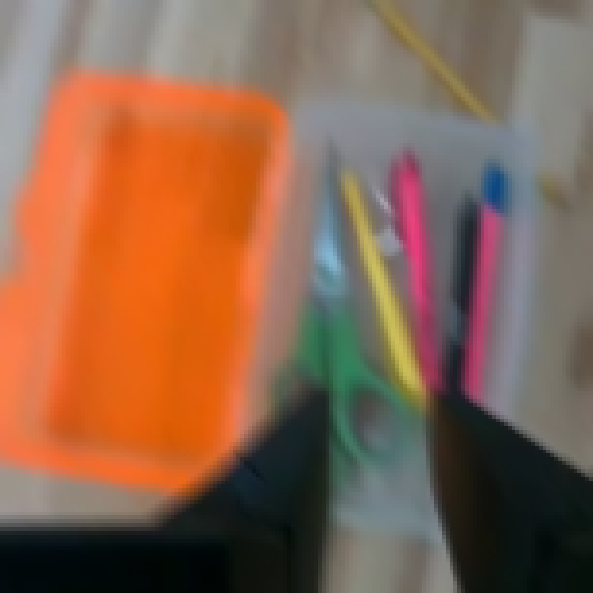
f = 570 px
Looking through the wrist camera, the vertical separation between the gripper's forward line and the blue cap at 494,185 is 0.017 meters up.
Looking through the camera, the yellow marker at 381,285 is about 0.314 meters away.
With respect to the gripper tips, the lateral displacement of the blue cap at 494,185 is 0.078 meters to the right.
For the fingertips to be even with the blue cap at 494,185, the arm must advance 0.229 meters.
